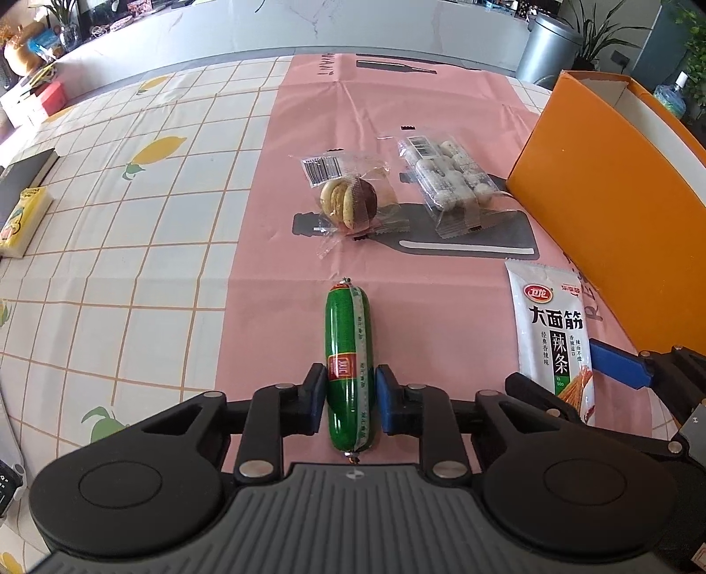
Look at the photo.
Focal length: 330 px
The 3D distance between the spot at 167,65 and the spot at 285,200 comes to 166.9 centimeters.
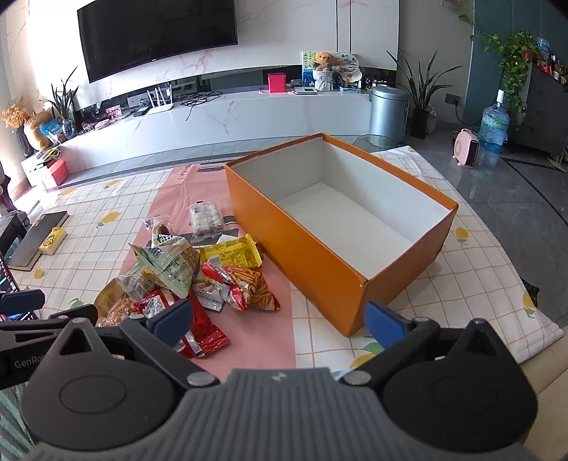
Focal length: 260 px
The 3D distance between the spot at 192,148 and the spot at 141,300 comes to 163.9 centimeters.
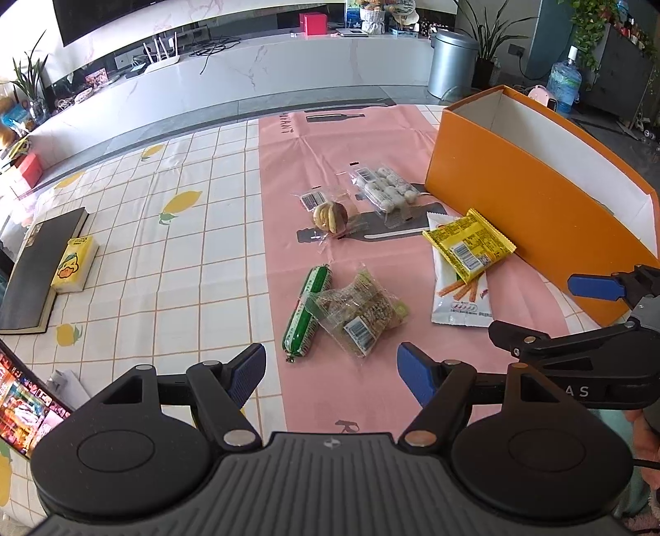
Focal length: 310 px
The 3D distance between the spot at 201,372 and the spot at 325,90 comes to 171.5 centimeters.
